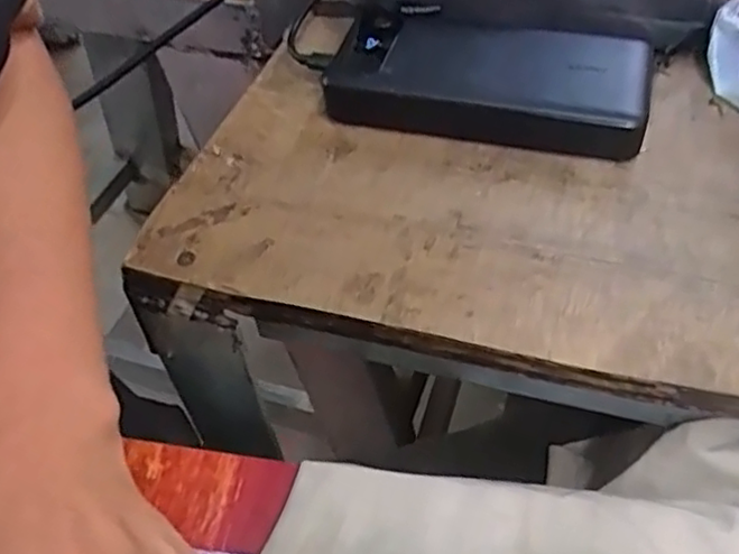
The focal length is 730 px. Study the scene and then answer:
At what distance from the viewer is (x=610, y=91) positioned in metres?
0.339

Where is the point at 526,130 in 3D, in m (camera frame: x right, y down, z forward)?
(0.075, -0.069, 0.342)

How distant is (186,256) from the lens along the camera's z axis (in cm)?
32.3

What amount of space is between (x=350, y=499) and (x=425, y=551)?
0.116 ft

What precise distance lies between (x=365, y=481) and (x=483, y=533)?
0.050m

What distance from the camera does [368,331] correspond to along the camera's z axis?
0.970 feet

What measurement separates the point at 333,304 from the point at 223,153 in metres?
0.116

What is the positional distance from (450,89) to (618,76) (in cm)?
8.2

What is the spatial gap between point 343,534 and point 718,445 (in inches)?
6.13

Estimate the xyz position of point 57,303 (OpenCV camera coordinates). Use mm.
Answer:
(-108, 9, 265)

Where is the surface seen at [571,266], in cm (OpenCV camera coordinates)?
(8.4, -0.5, 29.9)

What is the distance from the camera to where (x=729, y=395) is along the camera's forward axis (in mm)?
254

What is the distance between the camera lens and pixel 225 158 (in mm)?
364

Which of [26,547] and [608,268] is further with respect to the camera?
[608,268]

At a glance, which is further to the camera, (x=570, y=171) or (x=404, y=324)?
(x=570, y=171)

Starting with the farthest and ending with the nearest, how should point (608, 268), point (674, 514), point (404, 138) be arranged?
1. point (404, 138)
2. point (608, 268)
3. point (674, 514)

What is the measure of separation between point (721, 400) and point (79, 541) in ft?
0.703

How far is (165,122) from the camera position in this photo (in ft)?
3.898

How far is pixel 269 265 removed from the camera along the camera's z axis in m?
0.316

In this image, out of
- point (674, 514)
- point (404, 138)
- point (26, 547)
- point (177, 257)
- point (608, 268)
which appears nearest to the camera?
point (26, 547)

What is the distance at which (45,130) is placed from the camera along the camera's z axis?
0.301 metres

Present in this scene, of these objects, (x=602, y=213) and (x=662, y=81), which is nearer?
(x=602, y=213)

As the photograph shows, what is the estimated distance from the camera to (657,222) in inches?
12.31
